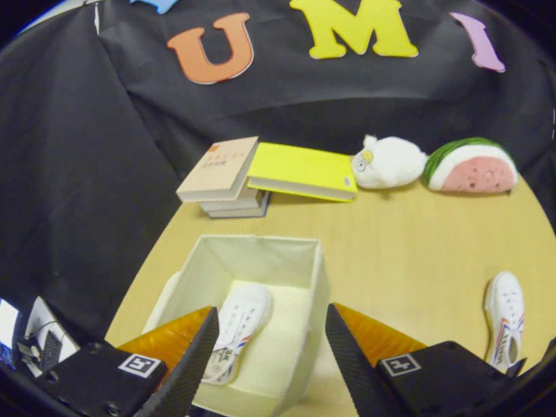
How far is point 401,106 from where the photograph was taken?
0.585 meters

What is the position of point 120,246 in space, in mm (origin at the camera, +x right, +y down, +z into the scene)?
(-686, 185, 810)

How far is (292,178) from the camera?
519 mm

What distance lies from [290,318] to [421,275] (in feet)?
0.849

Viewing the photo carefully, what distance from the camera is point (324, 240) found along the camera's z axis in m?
0.483

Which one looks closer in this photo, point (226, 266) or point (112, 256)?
point (226, 266)

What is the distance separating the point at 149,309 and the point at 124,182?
66.4 cm

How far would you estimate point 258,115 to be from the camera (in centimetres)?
74.2

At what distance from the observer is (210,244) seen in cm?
33.3

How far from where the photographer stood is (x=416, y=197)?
50.6 centimetres

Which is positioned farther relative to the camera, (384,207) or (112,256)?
(112,256)

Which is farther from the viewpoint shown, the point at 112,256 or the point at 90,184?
the point at 112,256

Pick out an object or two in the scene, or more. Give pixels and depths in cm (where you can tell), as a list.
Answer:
- wooden counter (416, 254): 38.6 cm
- open storage box (313, 289)

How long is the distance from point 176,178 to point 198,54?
686 mm

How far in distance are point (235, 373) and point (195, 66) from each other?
993mm

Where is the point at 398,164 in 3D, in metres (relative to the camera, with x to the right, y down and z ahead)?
(0.287, -0.122, 0.482)

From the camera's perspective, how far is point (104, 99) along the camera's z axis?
24.94 inches

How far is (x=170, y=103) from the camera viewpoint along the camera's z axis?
2.477ft
